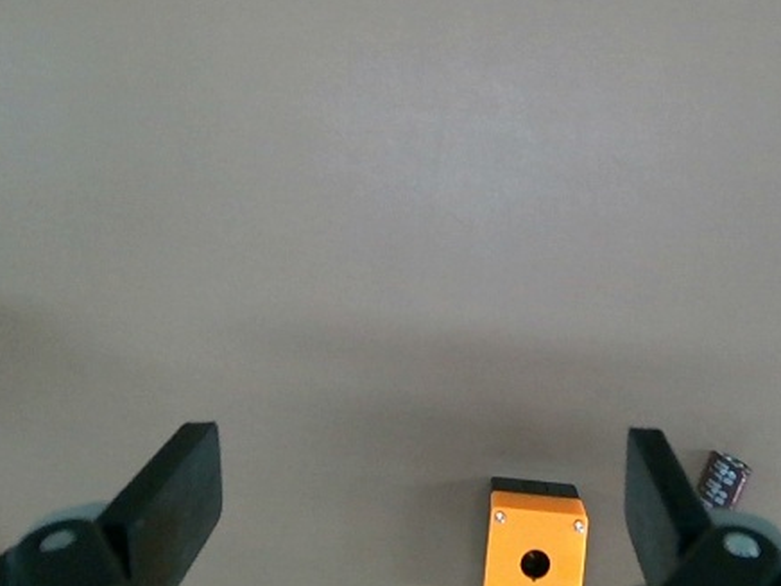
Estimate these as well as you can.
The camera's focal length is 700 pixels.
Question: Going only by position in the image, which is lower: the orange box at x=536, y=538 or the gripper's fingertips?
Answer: the orange box at x=536, y=538

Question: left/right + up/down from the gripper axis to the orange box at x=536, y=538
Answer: 5.9 cm to the right / 23.8 cm down

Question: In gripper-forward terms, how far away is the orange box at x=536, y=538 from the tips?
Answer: 32.6 cm

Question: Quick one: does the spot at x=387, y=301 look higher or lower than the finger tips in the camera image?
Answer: higher

